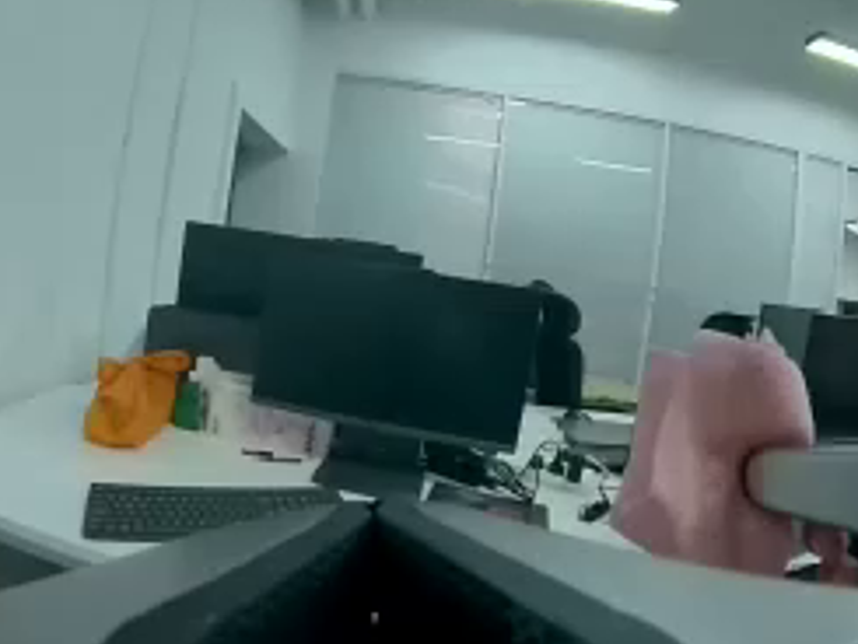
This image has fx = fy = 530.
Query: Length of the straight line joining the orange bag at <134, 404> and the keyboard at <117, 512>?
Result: 30.0 cm.
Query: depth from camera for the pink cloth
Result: 18.3 cm.
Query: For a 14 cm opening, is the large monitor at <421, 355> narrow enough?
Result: No.
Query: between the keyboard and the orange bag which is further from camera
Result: The orange bag.
